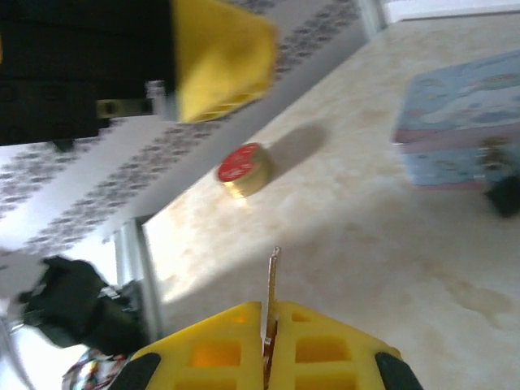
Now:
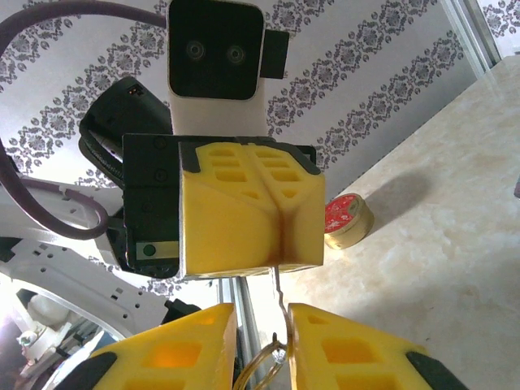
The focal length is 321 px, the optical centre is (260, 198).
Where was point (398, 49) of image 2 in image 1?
[303, 2]
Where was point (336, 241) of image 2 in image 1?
[238, 190]
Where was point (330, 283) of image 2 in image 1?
[232, 230]
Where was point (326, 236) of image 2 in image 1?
[227, 184]
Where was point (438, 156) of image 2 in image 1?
[333, 109]
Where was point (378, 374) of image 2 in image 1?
on the gripper
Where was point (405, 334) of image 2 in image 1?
[299, 269]
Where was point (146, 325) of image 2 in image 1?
[23, 284]
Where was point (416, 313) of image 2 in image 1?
[308, 250]
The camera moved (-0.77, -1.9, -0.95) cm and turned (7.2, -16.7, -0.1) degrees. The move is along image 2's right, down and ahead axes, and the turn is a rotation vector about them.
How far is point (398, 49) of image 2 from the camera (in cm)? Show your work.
In image 1: (303, 2)
Lens distortion: small
Corrected for the turn = (303, 2) rotated by (-7.2, 16.7, 0.1) degrees = (399, 41)
Disparity in y = 41 - 49 = -8 px, too small to triangulate
Depth: about 68.0 cm
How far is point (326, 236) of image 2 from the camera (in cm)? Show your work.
In image 1: (227, 184)
Lens distortion: small
Corrected for the turn = (227, 184) rotated by (-7.2, 16.7, 0.1) degrees = (322, 225)
Disparity in y = 225 - 236 = -11 px
Pixels from centre = 225 - 198 = 27 px
Depth = (focal length * move down - pixels from centre * move ahead) / disparity = (321 * (-1.9) - 27 * (-0.95)) / (-11) = (-609.9 - (-25.65)) / (-11) = -584.25 / (-11) = 53.1 cm
